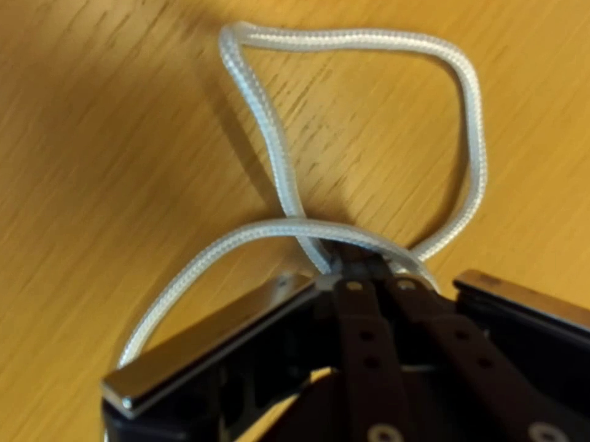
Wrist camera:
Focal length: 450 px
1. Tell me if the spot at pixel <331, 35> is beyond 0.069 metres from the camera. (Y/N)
Y
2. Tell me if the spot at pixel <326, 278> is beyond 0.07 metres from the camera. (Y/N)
Y
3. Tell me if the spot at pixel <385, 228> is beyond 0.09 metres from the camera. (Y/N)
Y
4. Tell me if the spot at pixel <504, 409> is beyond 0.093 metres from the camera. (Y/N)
N
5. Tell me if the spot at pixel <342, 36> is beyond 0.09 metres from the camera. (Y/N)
Y
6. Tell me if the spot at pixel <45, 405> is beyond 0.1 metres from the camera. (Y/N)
Y
